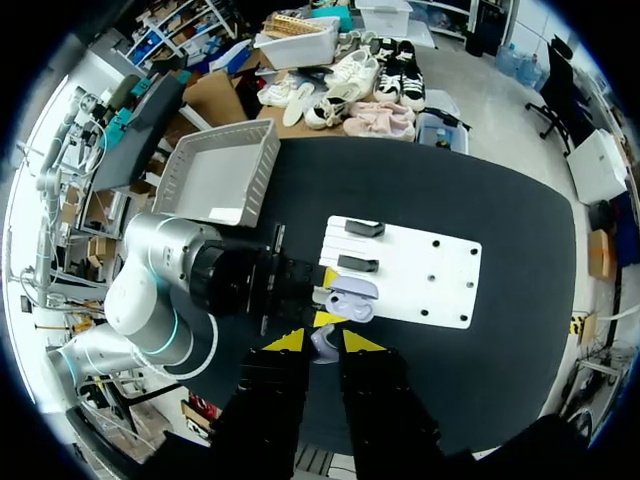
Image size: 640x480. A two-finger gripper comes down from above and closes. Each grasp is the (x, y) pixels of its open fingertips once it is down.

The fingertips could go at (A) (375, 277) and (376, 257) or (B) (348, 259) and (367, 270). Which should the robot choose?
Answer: A

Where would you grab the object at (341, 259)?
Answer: [[356, 276], [360, 252]]

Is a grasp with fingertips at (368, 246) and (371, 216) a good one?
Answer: Yes

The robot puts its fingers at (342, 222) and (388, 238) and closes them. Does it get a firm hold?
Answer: Yes

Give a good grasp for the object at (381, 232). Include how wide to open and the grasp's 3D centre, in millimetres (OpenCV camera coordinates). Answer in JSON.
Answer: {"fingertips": [[363, 242], [366, 219]], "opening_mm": 42, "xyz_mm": [71, -35, 362]}

